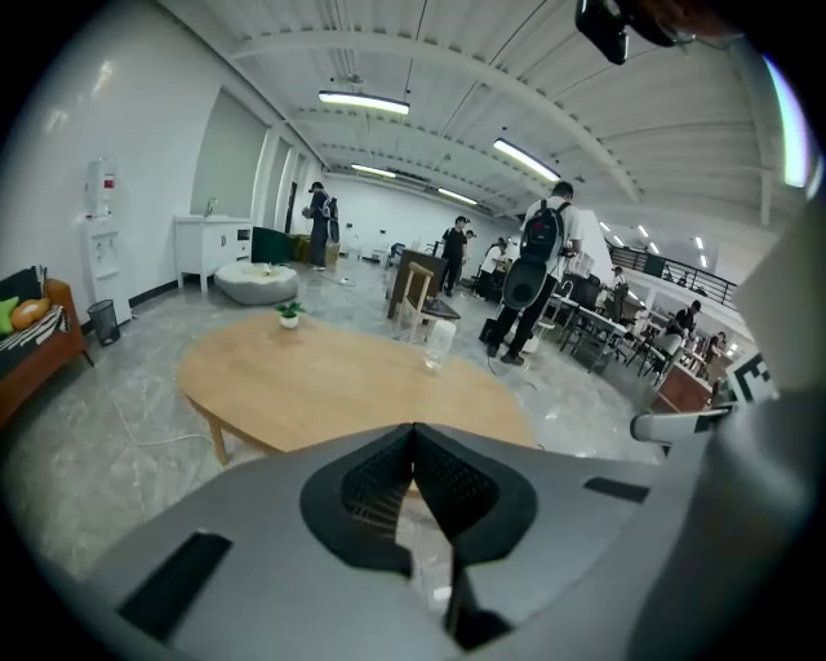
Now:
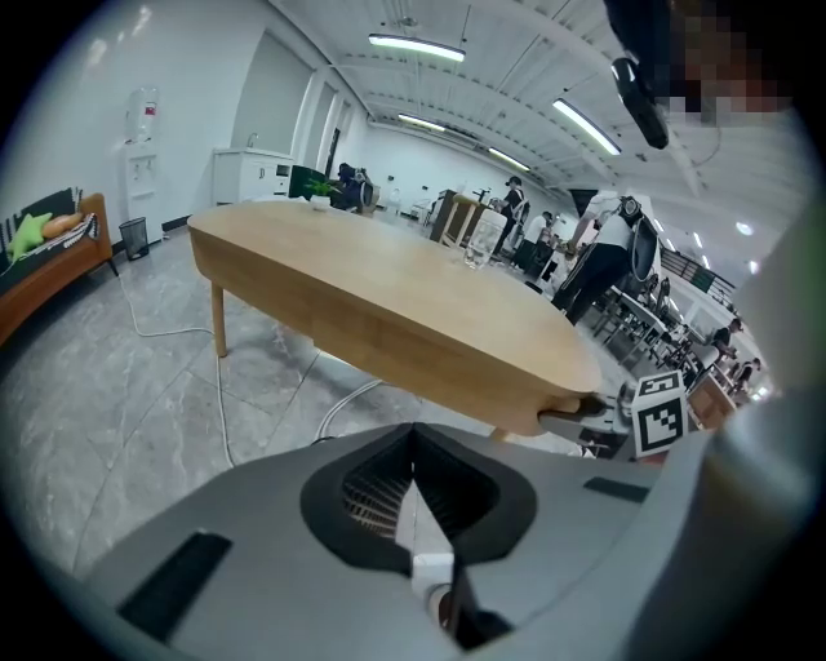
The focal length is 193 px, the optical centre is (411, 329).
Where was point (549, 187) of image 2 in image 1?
[497, 216]
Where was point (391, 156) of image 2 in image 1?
[348, 204]
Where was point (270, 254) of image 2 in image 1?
[278, 444]
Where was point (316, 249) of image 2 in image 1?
[307, 422]
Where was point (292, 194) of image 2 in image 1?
[255, 257]
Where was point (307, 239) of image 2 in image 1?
[295, 404]
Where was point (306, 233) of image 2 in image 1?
[290, 390]
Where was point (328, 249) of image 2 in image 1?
[315, 417]
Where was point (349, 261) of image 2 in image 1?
[335, 430]
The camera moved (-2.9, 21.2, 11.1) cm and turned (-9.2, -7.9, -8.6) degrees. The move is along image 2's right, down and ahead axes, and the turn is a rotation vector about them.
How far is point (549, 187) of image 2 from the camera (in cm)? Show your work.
Match in image 1: (497, 216)
Lens distortion: too large to triangulate
Depth by eye ≈ 378.1 cm
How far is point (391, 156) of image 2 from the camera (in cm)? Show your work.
Match in image 1: (348, 204)
Lens distortion: too large to triangulate
Depth by eye ≈ 393.5 cm
